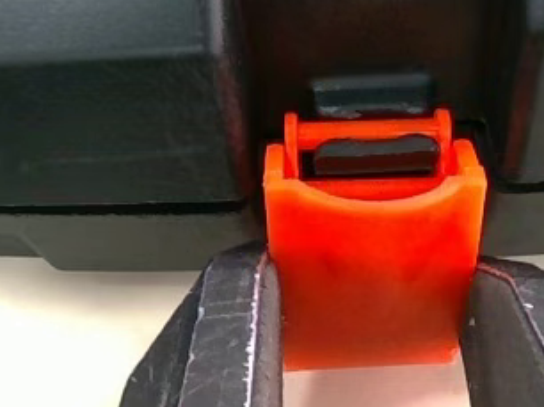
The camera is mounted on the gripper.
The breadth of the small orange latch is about 2.6 cm.
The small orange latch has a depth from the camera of 8.9 cm.
